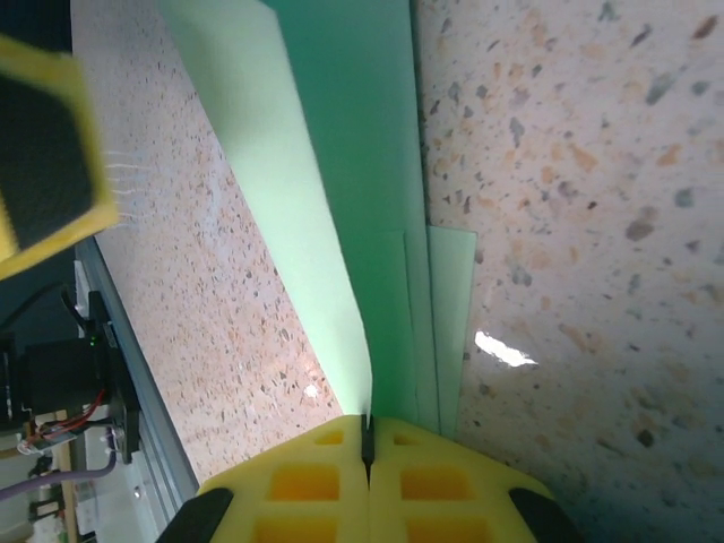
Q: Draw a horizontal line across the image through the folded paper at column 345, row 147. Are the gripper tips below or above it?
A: below
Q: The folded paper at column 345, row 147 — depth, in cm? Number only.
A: 8.5
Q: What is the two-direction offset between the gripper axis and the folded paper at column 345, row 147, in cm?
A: 0.5 left, 5.7 up
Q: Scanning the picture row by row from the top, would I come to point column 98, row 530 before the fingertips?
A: no
